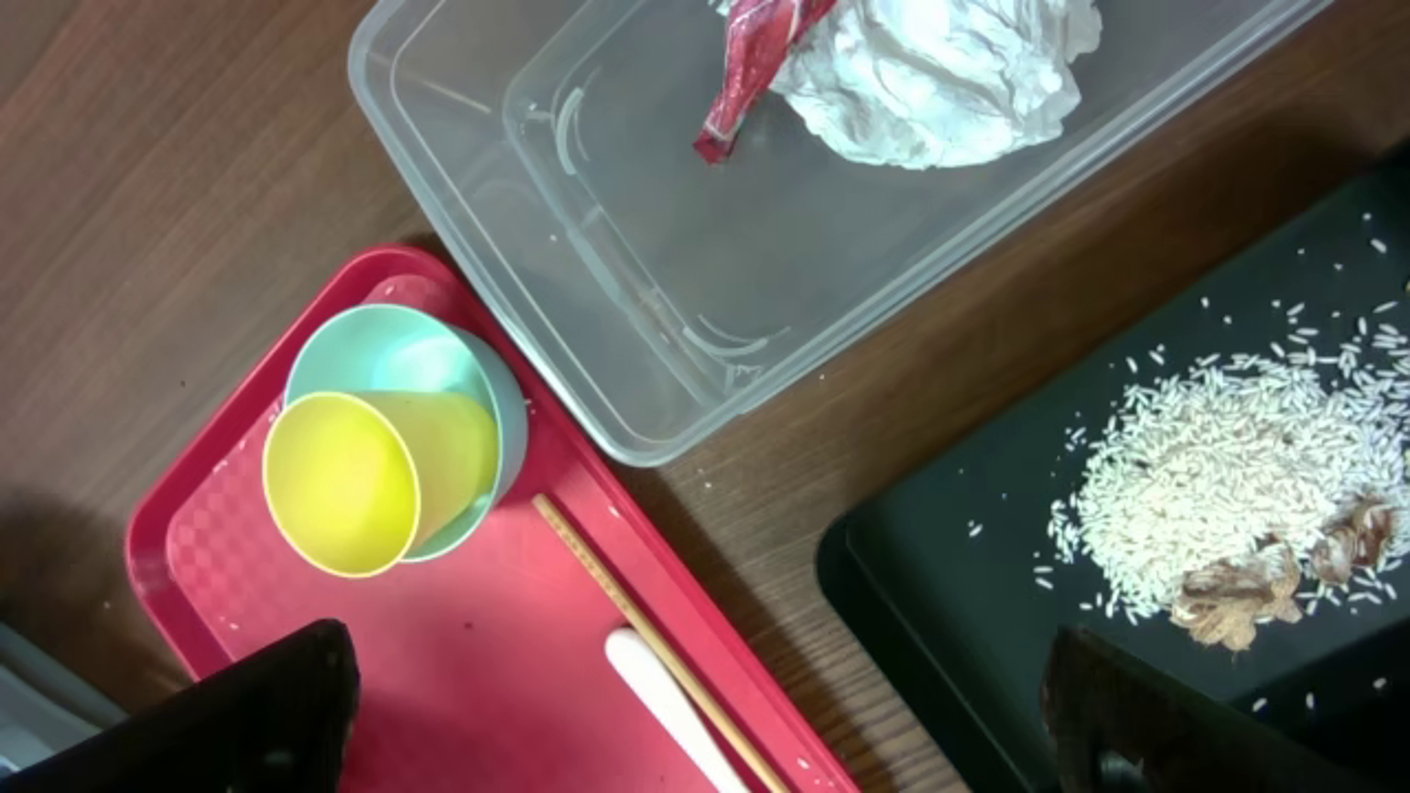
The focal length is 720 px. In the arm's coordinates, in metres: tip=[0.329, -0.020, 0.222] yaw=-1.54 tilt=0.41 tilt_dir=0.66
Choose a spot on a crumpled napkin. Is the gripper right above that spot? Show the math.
Crumpled napkin: pixel (937, 64)
Going straight down, the gripper lands at: (832, 423)
Gap right in the picture ≈ 0.038 m
Gap up in the picture ≈ 0.141 m
Picture right, in the arm's axes = (cos(yaw), sin(yaw)) = (cos(-1.54), sin(-1.54)) = (0.031, -1.000)
Picture up, in the arm's axes = (-sin(yaw), cos(yaw)) = (1.000, 0.031)
Move = gap right * picture right + gap up * picture up = 0.038 * (0.031, -1.000) + 0.141 * (1.000, 0.031) = (0.142, -0.034) m
Target = tip + move = (0.329, -0.020) + (0.142, -0.034) = (0.471, -0.054) m
Length of the move = sqrt(0.142^2 + (-0.034)^2) = 0.146 m
Lined up (within 0.02 m)? 0.146 >= 0.02, so no
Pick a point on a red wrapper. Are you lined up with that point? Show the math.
Red wrapper: pixel (750, 64)
Going straight down, the gripper lands at: (832, 423)
Gap right in the picture ≈ -0.033 m
Gap up in the picture ≈ 0.148 m
Picture right, in the arm's axes = (cos(yaw), sin(yaw)) = (cos(-1.54), sin(-1.54)) = (0.031, -1.000)
Picture up, in the arm's axes = (-sin(yaw), cos(yaw)) = (1.000, 0.031)
Move = gap right * picture right + gap up * picture up = -0.033 * (0.031, -1.000) + 0.148 * (1.000, 0.031) = (0.147, 0.038) m
Target = tip + move = (0.329, -0.020) + (0.147, 0.038) = (0.476, 0.018) m
Length of the move = sqrt(0.147^2 + 0.038^2) = 0.152 m
Lined up (within 0.02 m)? 0.152 >= 0.02, so no
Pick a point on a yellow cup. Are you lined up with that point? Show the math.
Yellow cup: pixel (362, 476)
Going straight down, the gripper lands at: (832, 423)
Gap right in the picture ≈ -0.196 m
Gap up in the picture ≈ -0.021 m
Picture right, in the arm's axes = (cos(yaw), sin(yaw)) = (cos(-1.54), sin(-1.54)) = (0.031, -1.000)
Picture up, in the arm's axes = (-sin(yaw), cos(yaw)) = (1.000, 0.031)
Move = gap right * picture right + gap up * picture up = -0.196 * (0.031, -1.000) + (-0.021) * (1.000, 0.031) = (-0.027, 0.195) m
Target = tip + move = (0.329, -0.020) + (-0.027, 0.195) = (0.302, 0.175) m
Length of the move = sqrt((-0.027)^2 + 0.195^2) = 0.197 m
Lined up (within 0.02 m)? 0.197 >= 0.02, so no
